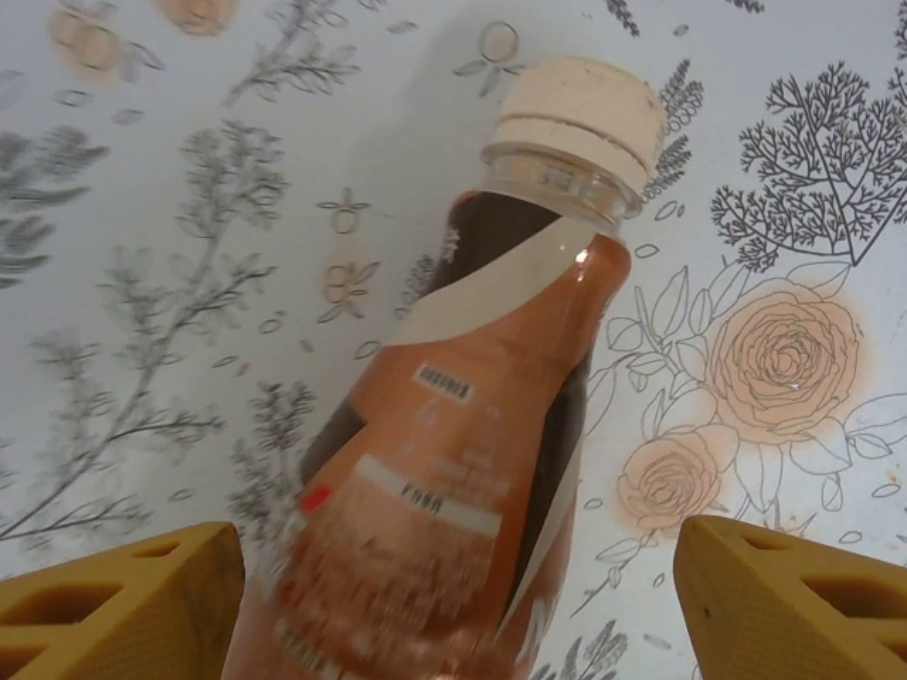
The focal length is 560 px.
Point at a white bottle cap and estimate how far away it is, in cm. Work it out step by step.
Pixel: (584, 109)
Endpoints: (505, 99), (662, 139)
Size in the image = sqrt((662 - 505)^2 + (139 - 99)^2) = 162 px
Real size ≈ 3.0 cm
Depth = focal length * real size / size in the image = 560 * 3.0 / 162 = 10.4 cm
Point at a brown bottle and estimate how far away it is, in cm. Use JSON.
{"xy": [417, 565], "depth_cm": 8.6}
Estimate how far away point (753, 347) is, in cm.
13.8
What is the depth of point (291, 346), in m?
0.13
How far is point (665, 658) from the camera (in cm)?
15.5
